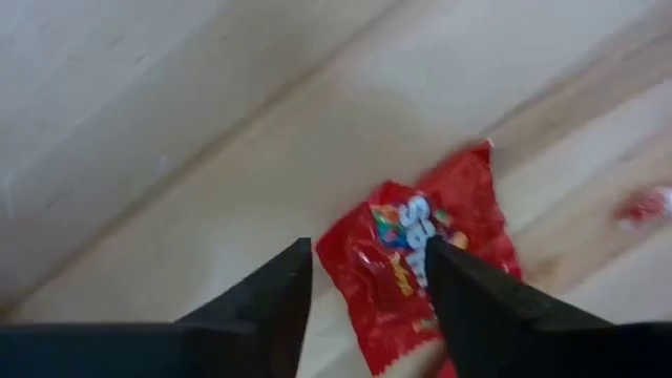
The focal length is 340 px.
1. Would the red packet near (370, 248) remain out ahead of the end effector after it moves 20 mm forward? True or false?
false
